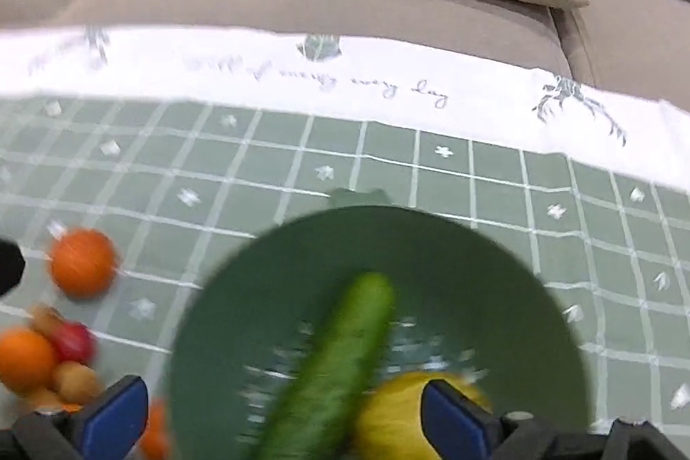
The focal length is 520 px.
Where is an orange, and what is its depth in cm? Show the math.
Position in the image: (80, 260)
Edge pixels: (82, 229), (82, 299)
Size in the image = 299 - 229 = 70 px
Real size: about 4.6 cm
Distance = focal length * real size / size in the image = 520 * 4.6 / 70 = 34.2 cm
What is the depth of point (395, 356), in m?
0.311
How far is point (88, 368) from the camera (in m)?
0.290
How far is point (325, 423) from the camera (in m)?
0.237
